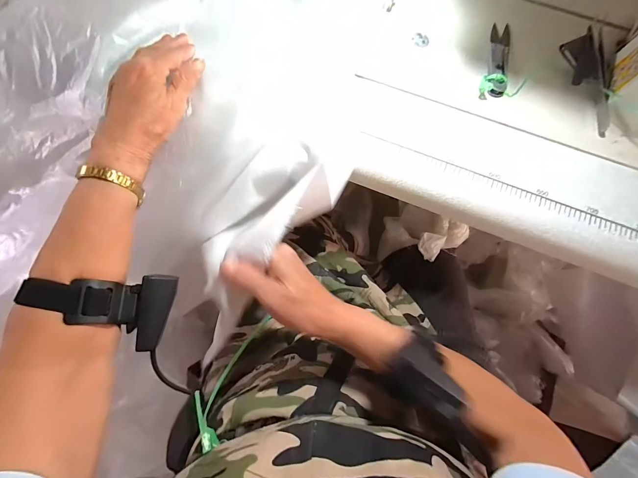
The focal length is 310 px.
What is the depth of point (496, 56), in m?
0.340
